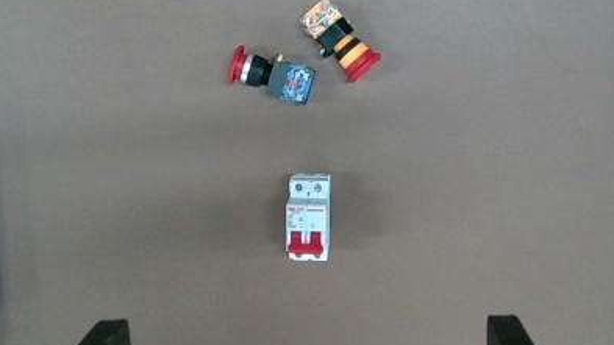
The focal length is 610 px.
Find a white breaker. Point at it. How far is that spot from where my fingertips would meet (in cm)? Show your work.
Where the fingertips would meet: pixel (308, 328), depth ≈ 16.4 cm
White breaker: pixel (308, 208), depth ≈ 53.6 cm
Forward = object depth − fingertip depth = 53.6 − 16.4 = 37.2 cm
Right of the fingertips ≈ -2.5 cm
Down from the fingertips ≈ 2.9 cm
Distance = √(forward² + right² + down²) = √(37.2² + (-2.5)² + 2.9²) = 37.4 cm
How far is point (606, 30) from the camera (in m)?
0.569
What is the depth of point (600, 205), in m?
0.590
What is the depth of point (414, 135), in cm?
58.8
